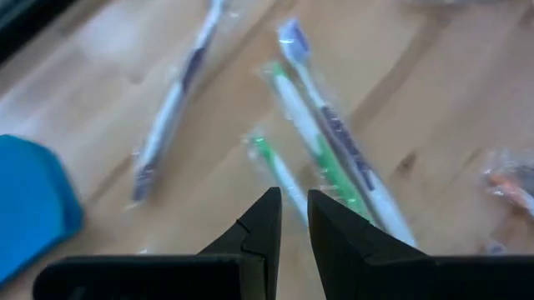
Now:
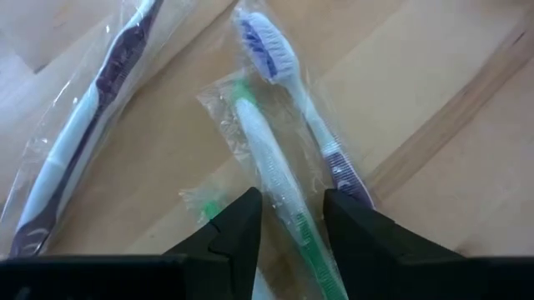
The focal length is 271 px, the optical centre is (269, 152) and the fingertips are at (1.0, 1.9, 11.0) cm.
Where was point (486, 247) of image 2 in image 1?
[424, 153]
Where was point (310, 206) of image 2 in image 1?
[323, 132]
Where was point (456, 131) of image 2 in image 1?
[397, 87]
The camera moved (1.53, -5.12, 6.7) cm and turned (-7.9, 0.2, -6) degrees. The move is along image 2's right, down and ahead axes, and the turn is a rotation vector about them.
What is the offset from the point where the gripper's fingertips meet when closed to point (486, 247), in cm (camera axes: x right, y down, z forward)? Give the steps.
Match in image 1: (424, 153)
Lens distortion: small
Without the rotation = (424, 153) rotated by (7.9, -0.2, 6) degrees = (425, 132)
Parallax in y = 132 - 247 = -115 px
Pixels from centre = 132 - 152 = -20 px
Depth = (focal length · move down - pixels from centre · move ahead) / parallax = (271 · (-5.12) - (-20) · 6.7) / (-115) = (-1387.52 - (-134)) / (-115) = -1253.52 / (-115) = 10.9 cm
Right of the camera ≈ 8.9 cm
Down from the camera ≈ 3.9 cm
From the fingertips = (right, down, depth) - fingertips = (8.9, 3.9, 10.9) - (1.0, 1.9, 11.0) = (7.9, 2.0, -0.1) cm
Between the fingers? no
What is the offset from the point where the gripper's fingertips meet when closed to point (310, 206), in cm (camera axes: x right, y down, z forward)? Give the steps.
Match in image 1: (323, 132)
Lens distortion: small
Without the rotation = (323, 132) rotated by (7.9, -0.2, 6) degrees = (327, 100)
Parallax in y = 100 - 206 = -106 px
Pixels from centre = 100 - 152 = -52 px
Depth = (focal length · move down - pixels from centre · move ahead) / parallax = (271 · (-5.12) - (-52) · 6.7) / (-106) = (-1387.52 - (-348.4)) / (-106) = -1039.12 / (-106) = 9.8 cm
Right of the camera = (x - centre x) · depth / focal length = (310 - 269) · 9.8 / 271 = 1.5 cm
Down from the camera = (y - centre y) · depth / focal length = (206 - 152) · 9.8 / 271 = 2.0 cm
From the fingertips = (right, down, depth) - fingertips = (1.5, 2.0, 9.8) - (1.0, 1.9, 11.0) = (0.5, 0.1, -1.2) cm
Between the fingers? yes
